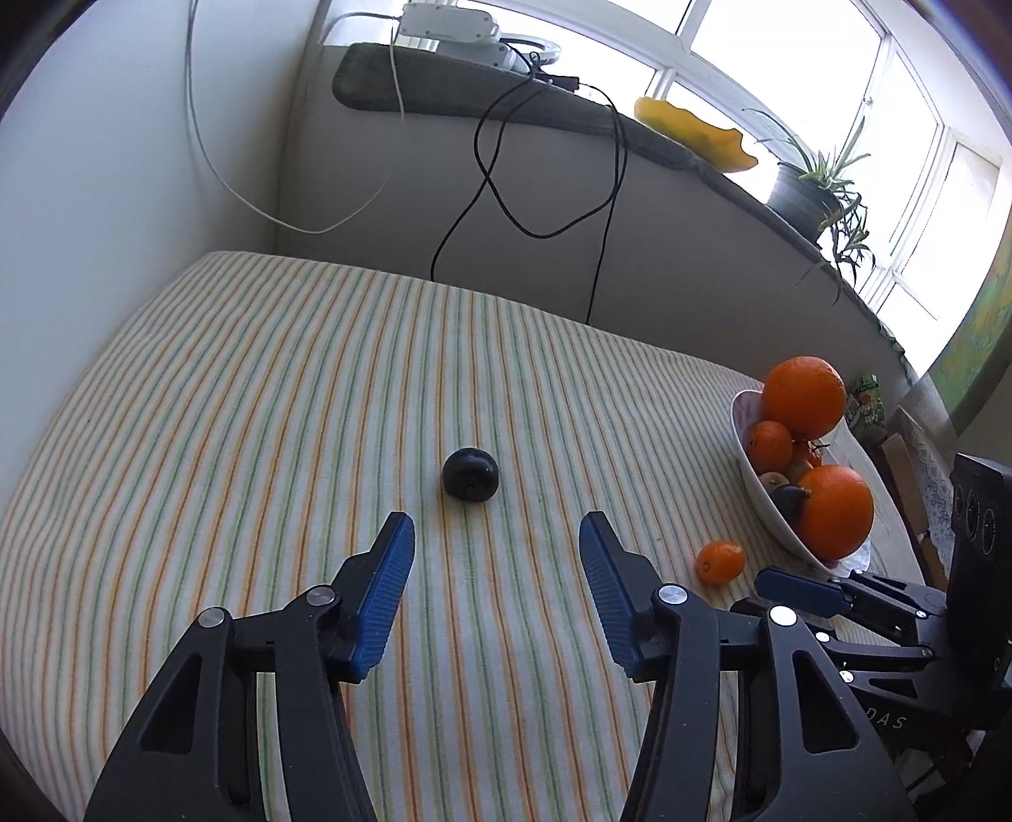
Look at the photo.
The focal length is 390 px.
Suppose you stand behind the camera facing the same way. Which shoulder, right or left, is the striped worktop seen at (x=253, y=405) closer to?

left

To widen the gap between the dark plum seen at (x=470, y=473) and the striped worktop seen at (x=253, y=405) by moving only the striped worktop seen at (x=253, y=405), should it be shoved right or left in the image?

left

